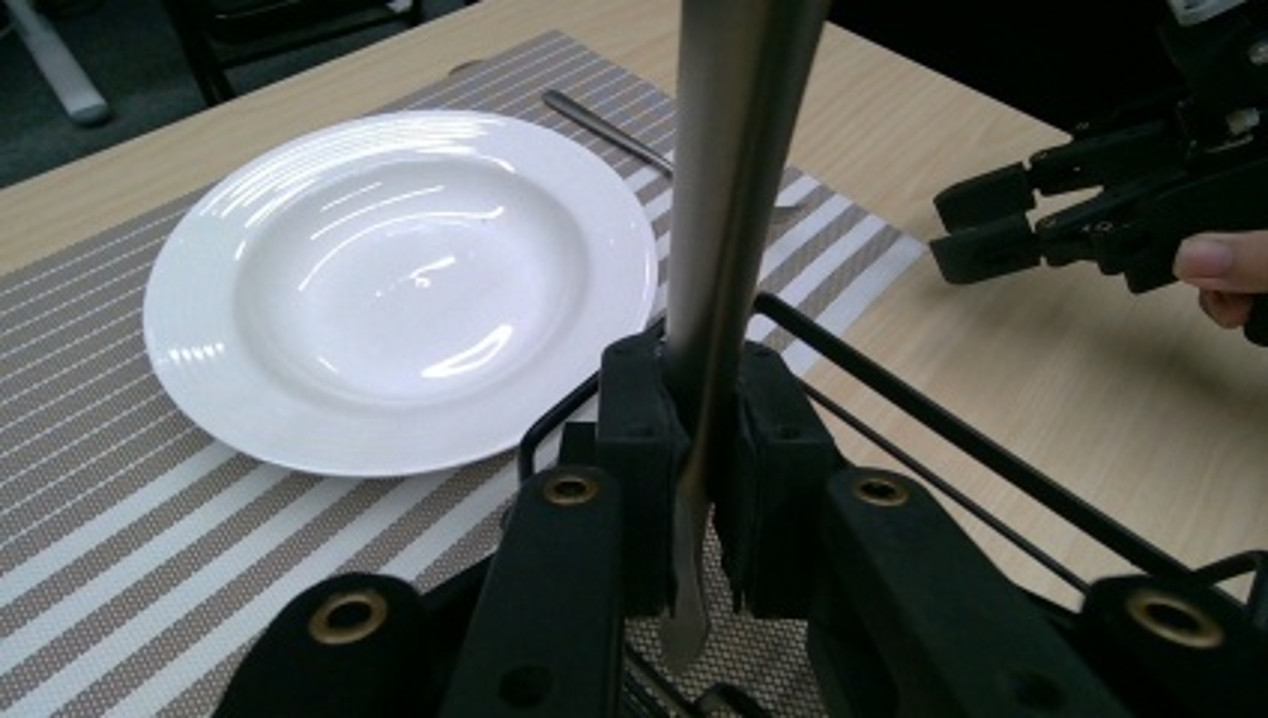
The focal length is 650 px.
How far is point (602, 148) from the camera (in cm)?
38.9
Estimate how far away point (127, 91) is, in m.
1.399
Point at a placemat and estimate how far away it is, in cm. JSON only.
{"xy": [168, 537], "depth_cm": 23.7}
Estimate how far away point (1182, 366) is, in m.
0.319
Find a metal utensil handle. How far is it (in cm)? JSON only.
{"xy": [560, 103], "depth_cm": 40.8}
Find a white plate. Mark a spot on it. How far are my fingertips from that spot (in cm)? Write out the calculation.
Where the fingertips would meet: pixel (689, 402), depth ≈ 11.4 cm
White plate: pixel (402, 279), depth ≈ 30.7 cm
Forward = object depth - fingertip depth = 30.7 - 11.4 = 19.3 cm
Right of the fingertips ≈ -11.9 cm
Down from the fingertips ≈ -4.5 cm
Straight-line distance = √(forward² + right² + down²) = √(19.3² + (-11.9)² + (-4.5)²) = 23.1 cm
